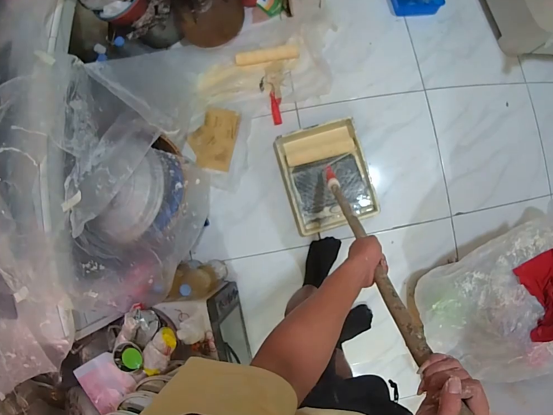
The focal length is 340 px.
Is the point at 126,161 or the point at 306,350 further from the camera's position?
the point at 126,161

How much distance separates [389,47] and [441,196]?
0.61 meters

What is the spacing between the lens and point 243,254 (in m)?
1.21

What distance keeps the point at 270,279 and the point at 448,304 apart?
0.61m

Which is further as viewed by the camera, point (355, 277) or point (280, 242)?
point (280, 242)

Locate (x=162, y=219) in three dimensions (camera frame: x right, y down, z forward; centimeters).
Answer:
(-31.8, 3.1, 91.5)

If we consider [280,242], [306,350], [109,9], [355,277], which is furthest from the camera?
[280,242]

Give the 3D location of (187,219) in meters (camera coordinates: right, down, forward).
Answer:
(-0.255, 0.033, 0.953)

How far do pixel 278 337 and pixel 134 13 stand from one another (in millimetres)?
1074

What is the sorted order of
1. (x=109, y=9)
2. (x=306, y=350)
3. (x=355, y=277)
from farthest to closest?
(x=109, y=9) → (x=355, y=277) → (x=306, y=350)

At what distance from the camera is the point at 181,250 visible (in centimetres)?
94.4

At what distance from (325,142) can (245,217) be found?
0.39 m

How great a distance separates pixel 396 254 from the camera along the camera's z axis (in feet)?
3.78

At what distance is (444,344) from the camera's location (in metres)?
0.89

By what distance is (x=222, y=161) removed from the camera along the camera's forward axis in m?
1.23

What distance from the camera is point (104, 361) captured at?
83.9 centimetres

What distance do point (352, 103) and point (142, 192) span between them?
0.78 metres

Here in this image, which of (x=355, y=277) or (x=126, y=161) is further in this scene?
(x=126, y=161)

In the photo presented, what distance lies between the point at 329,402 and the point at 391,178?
898mm

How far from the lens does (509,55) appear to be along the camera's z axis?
42.37 inches

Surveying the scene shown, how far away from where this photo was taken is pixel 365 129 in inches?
46.24

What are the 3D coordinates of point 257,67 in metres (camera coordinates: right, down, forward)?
(-0.086, -0.517, 1.199)

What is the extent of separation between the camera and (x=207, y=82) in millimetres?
1228
